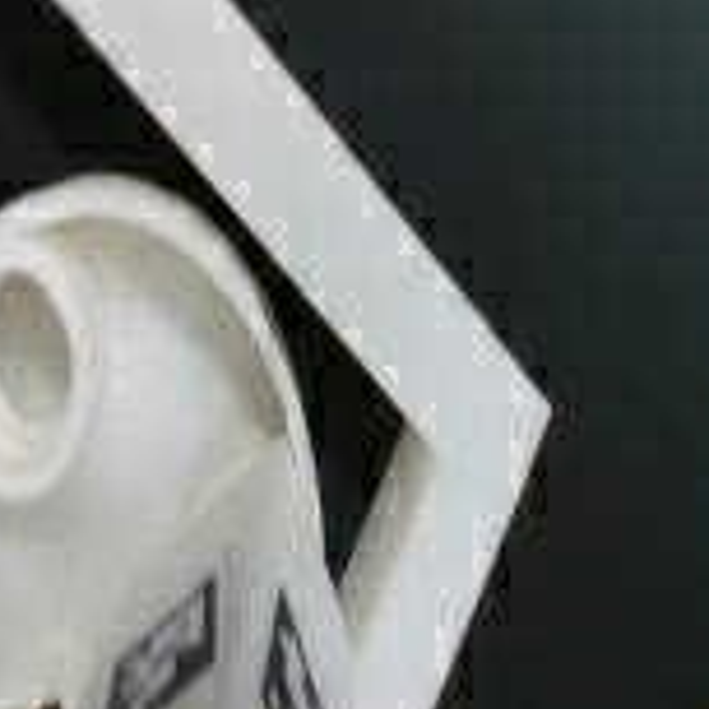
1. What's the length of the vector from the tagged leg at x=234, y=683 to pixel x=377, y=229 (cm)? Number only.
7.5
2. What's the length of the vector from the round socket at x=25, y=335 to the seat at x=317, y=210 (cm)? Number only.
7.3
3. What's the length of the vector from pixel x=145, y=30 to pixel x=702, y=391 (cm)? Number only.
15.9
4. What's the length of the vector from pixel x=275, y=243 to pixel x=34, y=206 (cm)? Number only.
5.1
